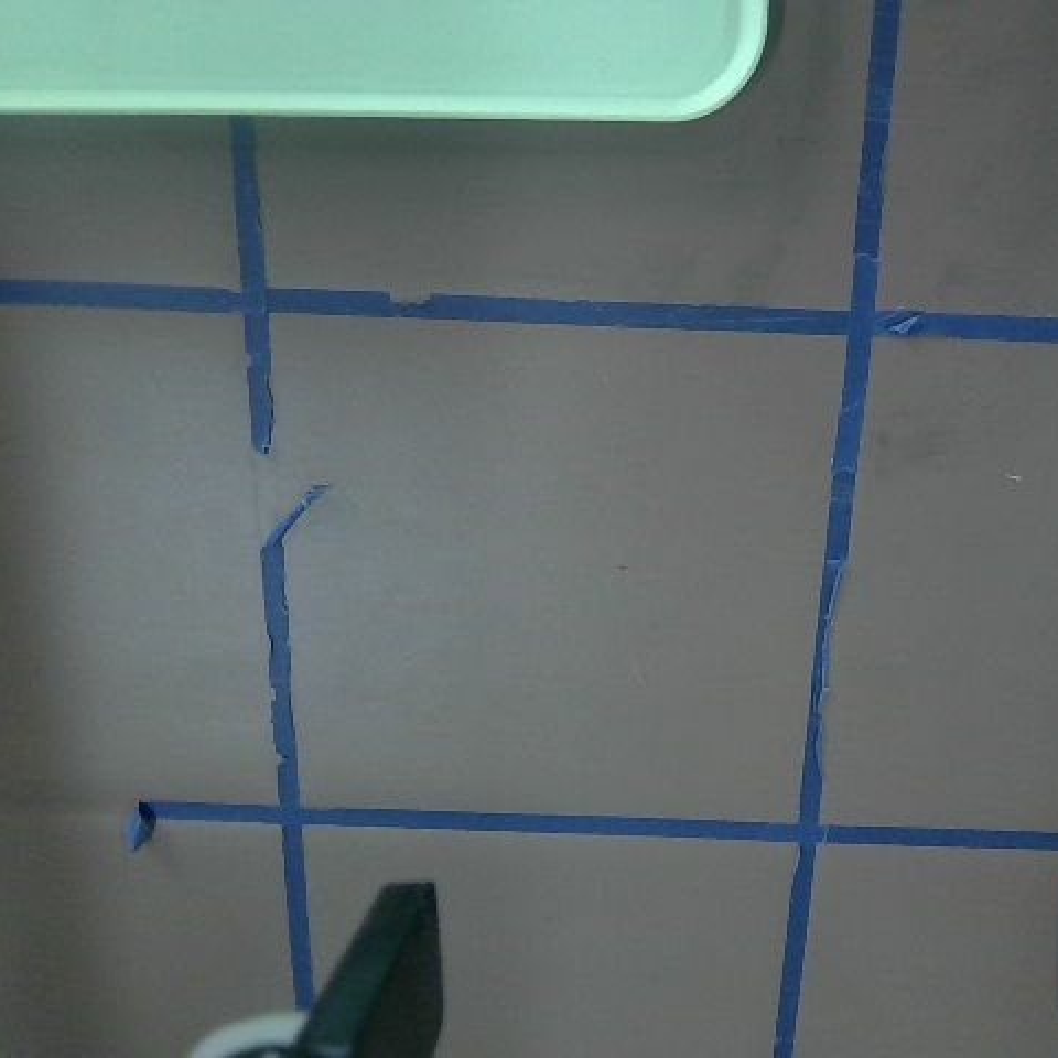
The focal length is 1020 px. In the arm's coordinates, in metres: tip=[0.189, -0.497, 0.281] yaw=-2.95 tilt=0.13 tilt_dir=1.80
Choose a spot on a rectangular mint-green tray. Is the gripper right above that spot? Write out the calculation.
Rectangular mint-green tray: at (583, 60)
Going straight down, the gripper lands at: (696, 513)
Error right in the picture ≈ -0.039 m
Error up in the picture ≈ 0.176 m
Picture right, in the arm's axes = (cos(yaw), sin(yaw)) = (cos(-2.95), sin(-2.95)) = (-0.982, -0.190)
Picture up, in the arm's axes = (-sin(yaw), cos(yaw)) = (0.190, -0.982)
Move = error right × picture right + error up × picture up = -0.039 × (-0.982, -0.190) + 0.176 × (0.190, -0.982) = (0.072, -0.165) m
New position = tip + move = (0.189, -0.497) + (0.072, -0.165) = (0.261, -0.662) m
Distance to move = √(0.072² + (-0.165)²) = 0.180 m
Lined up (within 0.02 m)? 0.180 ≥ 0.02, so no
